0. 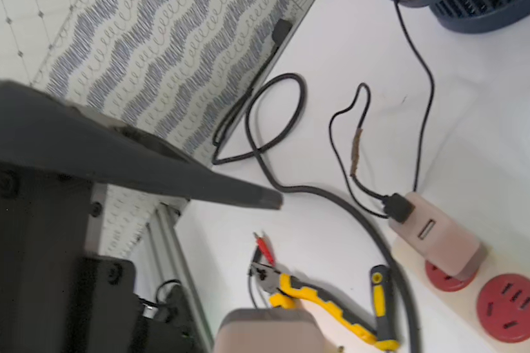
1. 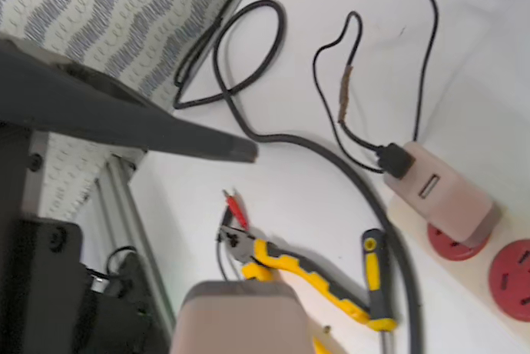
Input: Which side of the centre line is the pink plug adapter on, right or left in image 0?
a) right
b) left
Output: a
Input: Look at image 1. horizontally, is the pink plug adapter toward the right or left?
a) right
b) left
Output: a
